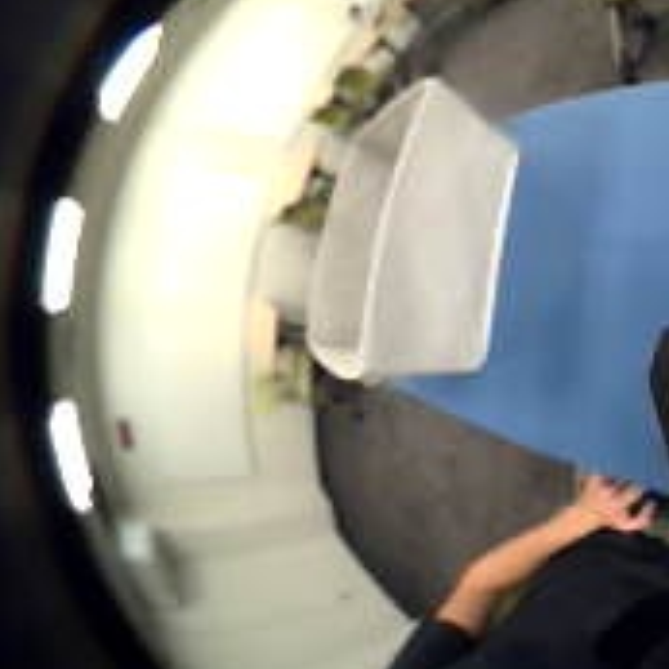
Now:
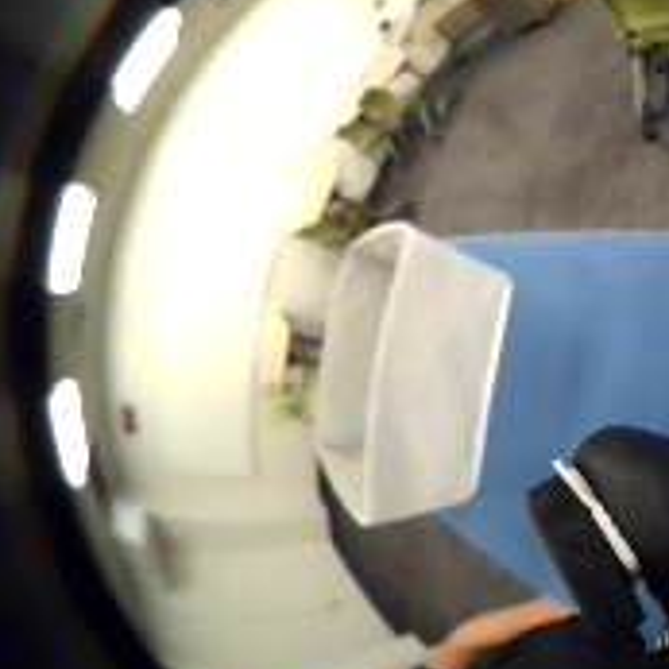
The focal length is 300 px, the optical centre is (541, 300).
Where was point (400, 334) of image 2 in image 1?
[415, 166]
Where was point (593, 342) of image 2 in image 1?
[603, 176]
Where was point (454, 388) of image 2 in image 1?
[466, 237]
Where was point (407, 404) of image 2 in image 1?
[420, 239]
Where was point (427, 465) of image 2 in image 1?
[435, 315]
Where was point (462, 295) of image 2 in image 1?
[474, 139]
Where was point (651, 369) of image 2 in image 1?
[663, 184]
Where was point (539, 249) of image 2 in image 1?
[541, 120]
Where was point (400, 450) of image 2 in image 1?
[410, 291]
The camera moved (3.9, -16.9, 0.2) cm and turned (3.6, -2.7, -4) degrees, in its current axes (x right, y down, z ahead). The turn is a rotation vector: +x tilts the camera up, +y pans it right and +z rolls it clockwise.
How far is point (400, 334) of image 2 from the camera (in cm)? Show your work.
In image 1: (415, 166)
Lens distortion: too large to triangulate
Depth ~ 29.8 cm
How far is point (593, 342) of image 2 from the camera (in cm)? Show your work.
In image 1: (603, 176)
Lens distortion: too large to triangulate
Depth ~ 33.9 cm
